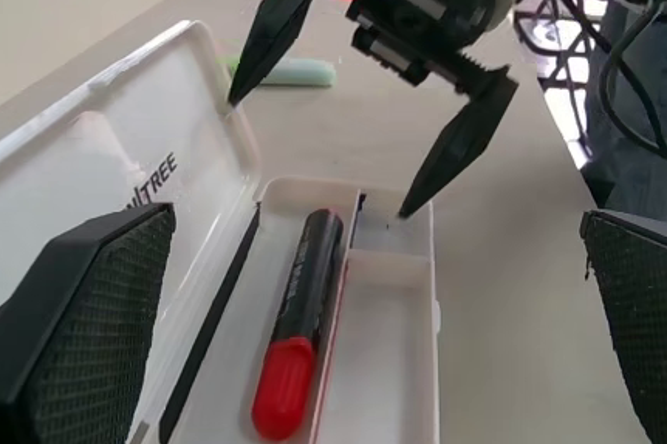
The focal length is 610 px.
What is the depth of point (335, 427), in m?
0.200
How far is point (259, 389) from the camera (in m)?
0.204
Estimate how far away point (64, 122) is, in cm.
17.8
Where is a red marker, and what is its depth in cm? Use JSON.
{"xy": [293, 350], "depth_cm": 21.4}
